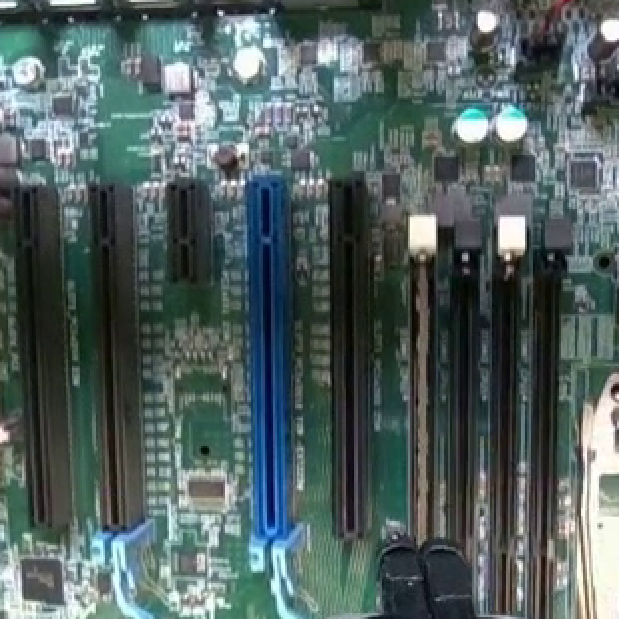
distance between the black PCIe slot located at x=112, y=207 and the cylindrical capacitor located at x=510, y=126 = 9.9 cm
